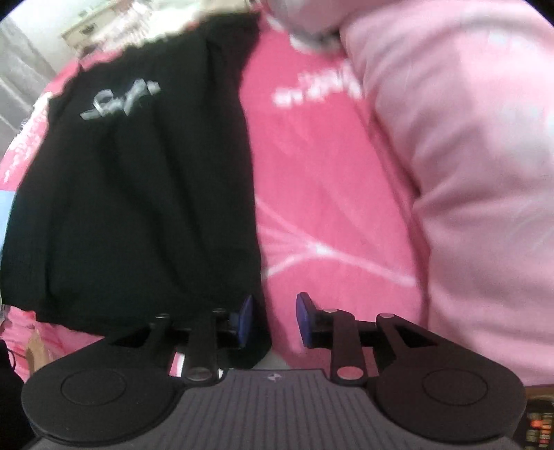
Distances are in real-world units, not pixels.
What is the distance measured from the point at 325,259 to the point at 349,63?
24.1cm

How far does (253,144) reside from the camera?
226 mm

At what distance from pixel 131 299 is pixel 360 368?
17.5 centimetres

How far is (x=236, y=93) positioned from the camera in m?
0.248

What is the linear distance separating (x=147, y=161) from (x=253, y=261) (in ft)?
0.459

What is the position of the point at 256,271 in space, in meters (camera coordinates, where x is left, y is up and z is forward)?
(0.014, -0.025, 0.181)

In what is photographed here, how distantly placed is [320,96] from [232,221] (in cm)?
16.0

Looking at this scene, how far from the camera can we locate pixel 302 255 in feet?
0.616

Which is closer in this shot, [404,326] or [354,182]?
[404,326]

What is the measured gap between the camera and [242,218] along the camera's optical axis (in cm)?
19.4

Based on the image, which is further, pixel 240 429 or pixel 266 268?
pixel 266 268

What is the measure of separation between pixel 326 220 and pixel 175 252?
11.7 centimetres

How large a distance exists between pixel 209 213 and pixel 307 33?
0.313m

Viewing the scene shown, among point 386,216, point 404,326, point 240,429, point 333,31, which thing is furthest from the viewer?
point 333,31

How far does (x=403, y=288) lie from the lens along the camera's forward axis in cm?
16.7

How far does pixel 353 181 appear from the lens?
0.197 metres

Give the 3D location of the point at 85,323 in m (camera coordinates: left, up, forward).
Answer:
(0.164, -0.075, 0.169)

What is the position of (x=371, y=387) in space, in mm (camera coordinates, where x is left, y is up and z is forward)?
(-23, -36, 50)

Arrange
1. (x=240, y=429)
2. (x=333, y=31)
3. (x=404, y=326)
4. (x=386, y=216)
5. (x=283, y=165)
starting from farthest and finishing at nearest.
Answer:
(x=333, y=31), (x=283, y=165), (x=386, y=216), (x=404, y=326), (x=240, y=429)

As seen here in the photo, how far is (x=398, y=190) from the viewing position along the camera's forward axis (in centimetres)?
18.7

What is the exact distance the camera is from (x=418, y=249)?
170mm

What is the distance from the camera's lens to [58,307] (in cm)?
18.0

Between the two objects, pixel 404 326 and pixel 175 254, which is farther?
pixel 175 254
